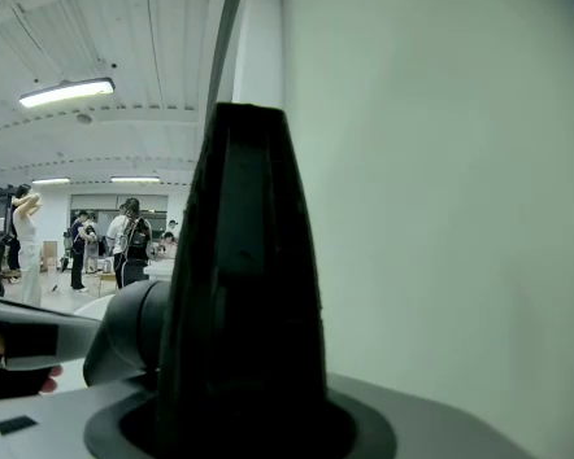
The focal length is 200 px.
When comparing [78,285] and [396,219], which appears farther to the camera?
[78,285]

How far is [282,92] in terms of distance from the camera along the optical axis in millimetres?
771

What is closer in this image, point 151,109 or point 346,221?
point 346,221

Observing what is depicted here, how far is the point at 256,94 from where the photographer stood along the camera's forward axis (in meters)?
0.722

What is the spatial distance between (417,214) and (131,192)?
594.2 cm

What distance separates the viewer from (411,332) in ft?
0.927

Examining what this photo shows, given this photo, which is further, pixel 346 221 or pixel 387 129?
pixel 346 221

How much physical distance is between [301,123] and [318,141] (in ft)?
0.533

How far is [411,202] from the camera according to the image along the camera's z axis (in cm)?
32.9

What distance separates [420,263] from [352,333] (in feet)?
0.703

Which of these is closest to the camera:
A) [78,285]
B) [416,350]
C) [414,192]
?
[416,350]

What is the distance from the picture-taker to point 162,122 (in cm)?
241.7

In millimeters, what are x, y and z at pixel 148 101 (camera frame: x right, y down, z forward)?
(-1793, -1917, 2152)

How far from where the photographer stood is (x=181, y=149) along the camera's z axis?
12.023 feet

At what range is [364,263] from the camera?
41.1 centimetres

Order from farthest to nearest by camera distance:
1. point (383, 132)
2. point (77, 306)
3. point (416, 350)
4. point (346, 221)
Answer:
point (77, 306)
point (346, 221)
point (383, 132)
point (416, 350)

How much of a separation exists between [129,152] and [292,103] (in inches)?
174.28

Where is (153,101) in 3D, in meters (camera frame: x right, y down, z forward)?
(-1.723, -1.908, 2.181)

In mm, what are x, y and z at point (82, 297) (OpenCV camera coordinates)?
(-3565, 1067, 2122)

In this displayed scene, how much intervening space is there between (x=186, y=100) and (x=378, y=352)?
323.3cm

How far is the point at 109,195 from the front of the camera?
13.140 ft

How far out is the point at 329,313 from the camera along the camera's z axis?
1.611 feet

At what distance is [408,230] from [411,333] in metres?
0.171
